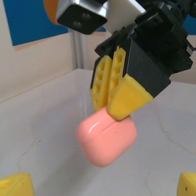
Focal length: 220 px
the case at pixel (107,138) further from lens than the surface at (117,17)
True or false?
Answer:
False.
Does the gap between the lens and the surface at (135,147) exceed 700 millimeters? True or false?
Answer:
False.
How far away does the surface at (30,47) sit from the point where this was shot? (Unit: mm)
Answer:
About 691 millimeters.
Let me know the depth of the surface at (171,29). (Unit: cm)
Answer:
About 20.0 centimeters.
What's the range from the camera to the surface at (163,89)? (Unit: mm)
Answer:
About 210 millimeters.
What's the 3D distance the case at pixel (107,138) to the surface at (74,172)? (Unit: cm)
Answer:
About 17.3 centimeters.
